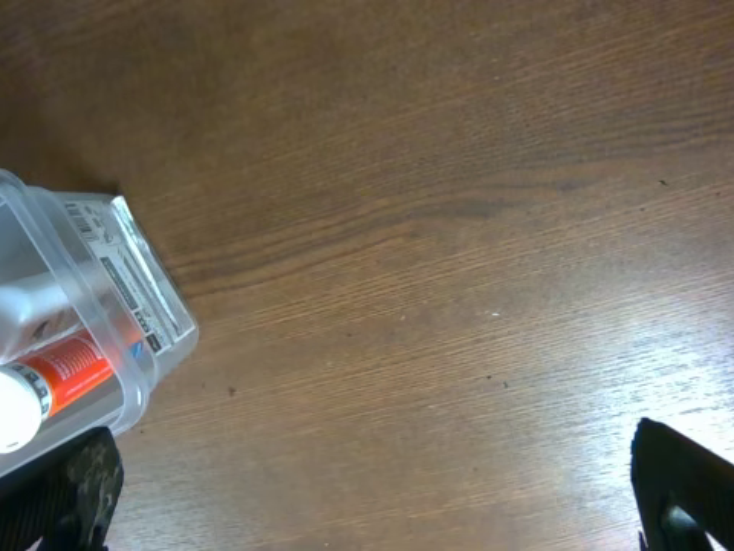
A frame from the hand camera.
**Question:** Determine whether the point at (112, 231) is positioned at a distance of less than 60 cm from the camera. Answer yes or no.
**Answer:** yes

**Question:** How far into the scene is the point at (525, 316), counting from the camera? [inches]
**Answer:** Looks like 12.0 in.

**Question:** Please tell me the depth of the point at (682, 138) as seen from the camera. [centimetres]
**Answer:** I'd estimate 28.0 cm.

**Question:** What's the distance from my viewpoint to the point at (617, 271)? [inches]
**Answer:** The point at (617, 271) sits about 11.6 in away.

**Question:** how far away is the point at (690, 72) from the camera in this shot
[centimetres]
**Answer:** It's about 27.3 cm away.

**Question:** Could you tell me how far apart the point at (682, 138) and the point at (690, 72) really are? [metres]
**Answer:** That's roughly 0.035 m.

